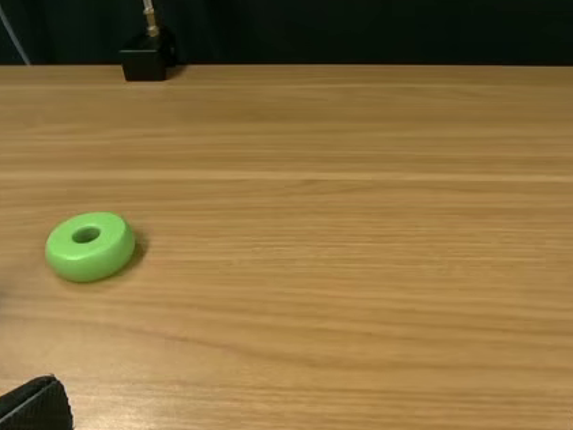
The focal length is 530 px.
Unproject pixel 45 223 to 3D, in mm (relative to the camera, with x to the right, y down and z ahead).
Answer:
(-173, 6, 390)

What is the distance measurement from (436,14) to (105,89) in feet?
1.32

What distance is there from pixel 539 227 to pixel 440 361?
13.9 centimetres

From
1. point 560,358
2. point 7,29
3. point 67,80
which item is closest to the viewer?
point 560,358

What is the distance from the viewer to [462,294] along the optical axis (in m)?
0.31

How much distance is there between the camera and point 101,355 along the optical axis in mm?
290

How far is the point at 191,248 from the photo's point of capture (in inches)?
14.10

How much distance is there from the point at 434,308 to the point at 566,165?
20.1 centimetres

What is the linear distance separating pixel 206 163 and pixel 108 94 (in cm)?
19.4

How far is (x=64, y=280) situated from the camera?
0.34 metres

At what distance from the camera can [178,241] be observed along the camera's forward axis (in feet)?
1.20

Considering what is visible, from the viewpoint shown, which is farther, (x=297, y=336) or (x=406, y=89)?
(x=406, y=89)

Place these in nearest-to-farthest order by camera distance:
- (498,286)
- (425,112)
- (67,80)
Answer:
1. (498,286)
2. (425,112)
3. (67,80)

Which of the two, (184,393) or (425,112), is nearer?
(184,393)

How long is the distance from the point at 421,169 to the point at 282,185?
0.366ft

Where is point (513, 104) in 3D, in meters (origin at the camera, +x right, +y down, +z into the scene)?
(0.221, -0.108, 0.500)

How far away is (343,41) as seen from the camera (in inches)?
26.85

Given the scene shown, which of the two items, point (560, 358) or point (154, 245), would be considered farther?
point (154, 245)

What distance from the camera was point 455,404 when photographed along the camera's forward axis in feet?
0.82

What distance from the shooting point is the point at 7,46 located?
2.466ft

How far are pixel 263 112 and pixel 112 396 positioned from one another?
0.32 m

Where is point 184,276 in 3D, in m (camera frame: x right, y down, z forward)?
(-0.063, 0.039, 0.336)

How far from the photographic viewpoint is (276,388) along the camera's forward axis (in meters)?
0.27
